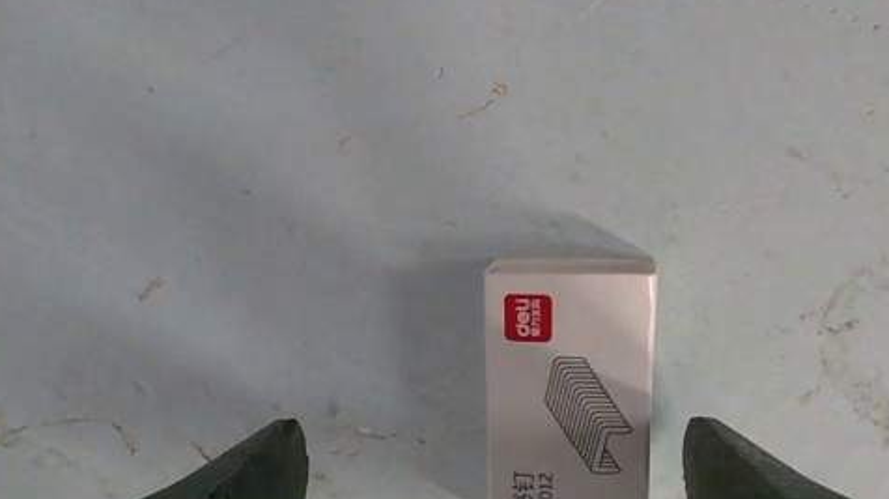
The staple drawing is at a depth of 0.144 m.
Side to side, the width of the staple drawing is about 0.011 m.
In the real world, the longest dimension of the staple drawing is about 0.019 m.
